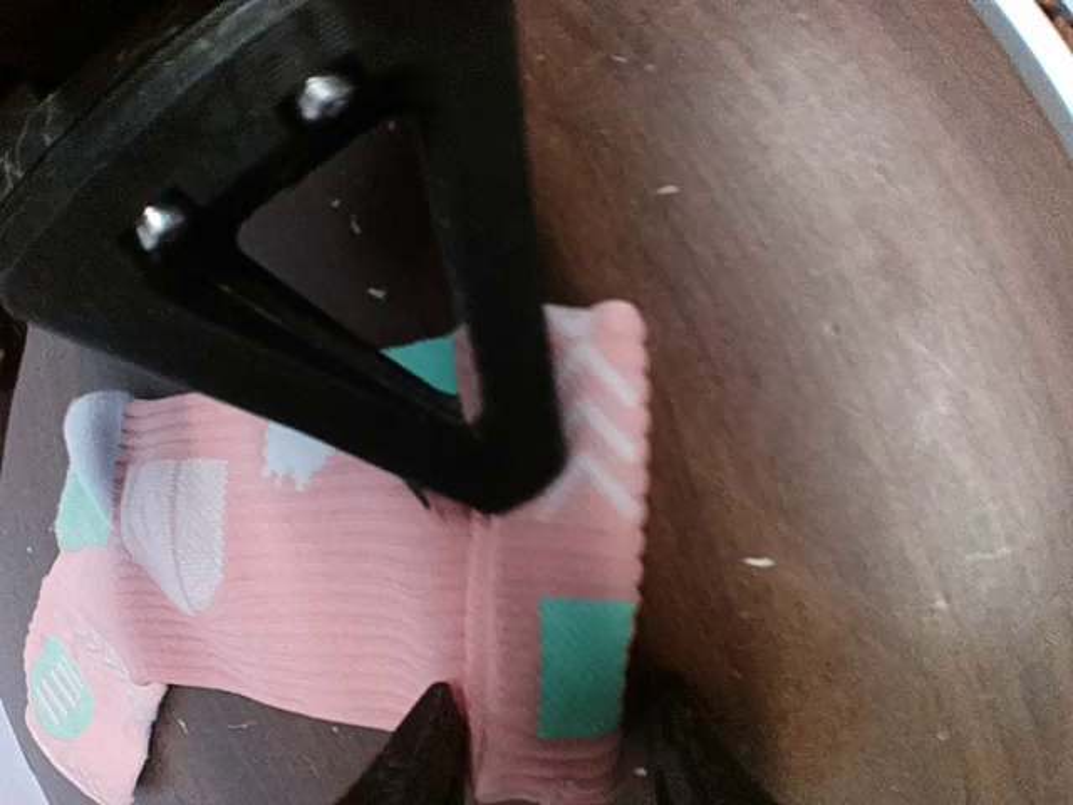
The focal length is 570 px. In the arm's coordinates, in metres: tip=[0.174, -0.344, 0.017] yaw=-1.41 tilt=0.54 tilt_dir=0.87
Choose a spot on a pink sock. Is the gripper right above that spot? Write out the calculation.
Pink sock: pixel (240, 557)
Going straight down, the gripper lands at: (557, 712)
Gap right in the image ≈ -0.077 m
Gap up in the image ≈ 0.021 m
Image right, in the arm's axes = (cos(yaw), sin(yaw)) = (cos(-1.41), sin(-1.41)) = (0.160, -0.987)
Image up, in the arm's axes = (-sin(yaw), cos(yaw)) = (0.987, 0.160)
Move = gap right × image right + gap up × image up = -0.077 × (0.160, -0.987) + 0.021 × (0.987, 0.160) = (0.008, 0.079) m
Goal = tip + move = (0.174, -0.344) + (0.008, 0.079) = (0.182, -0.265) m
Length of the move = √(0.008² + 0.079²) = 0.079 m
Lined up (within 0.02 m)? 0.079 ≥ 0.02, so no
